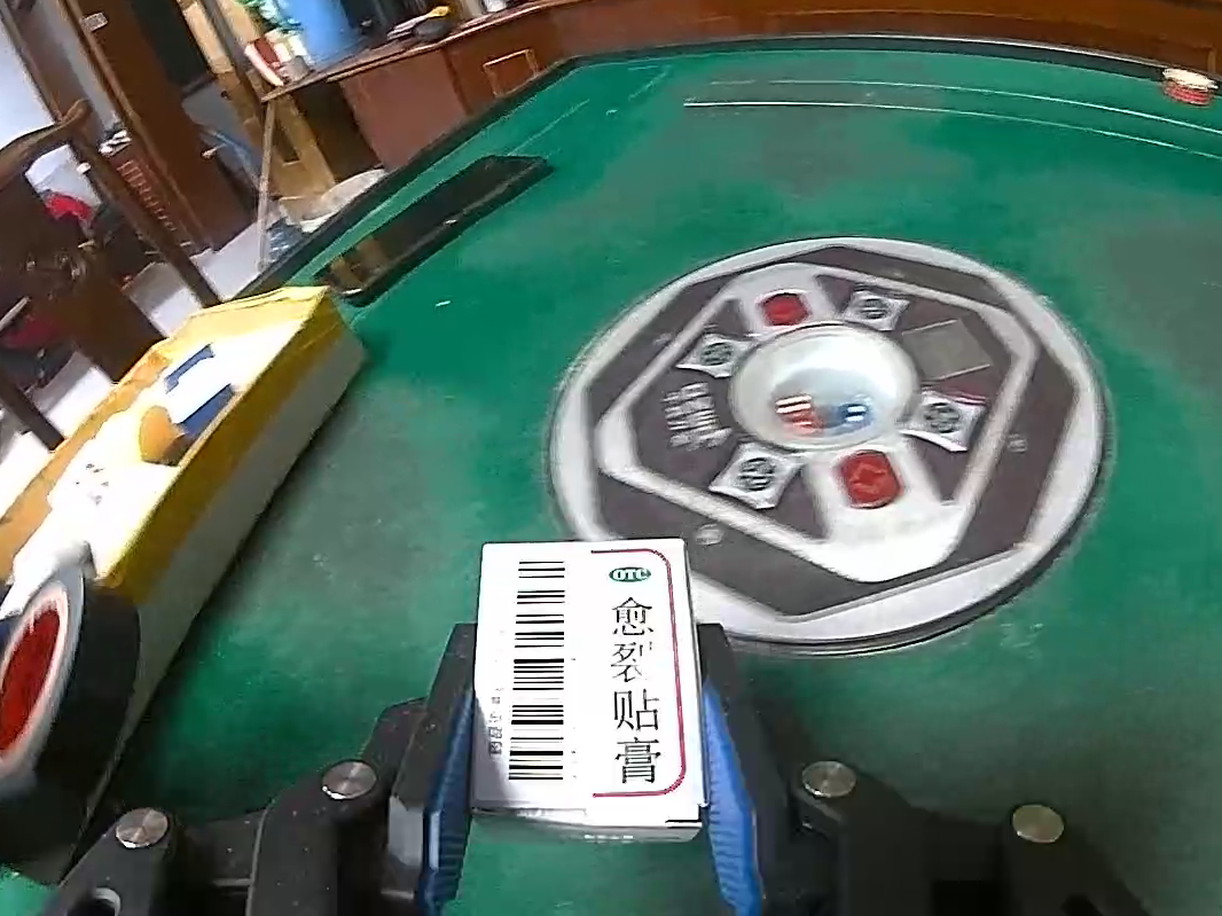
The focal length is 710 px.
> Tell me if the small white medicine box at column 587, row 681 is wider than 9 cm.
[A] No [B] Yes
[A] No
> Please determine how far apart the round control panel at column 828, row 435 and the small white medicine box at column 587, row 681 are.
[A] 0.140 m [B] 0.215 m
[A] 0.140 m
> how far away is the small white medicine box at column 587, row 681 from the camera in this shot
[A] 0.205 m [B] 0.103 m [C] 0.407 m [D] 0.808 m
[B] 0.103 m
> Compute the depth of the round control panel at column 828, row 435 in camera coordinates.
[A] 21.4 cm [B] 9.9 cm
[A] 21.4 cm
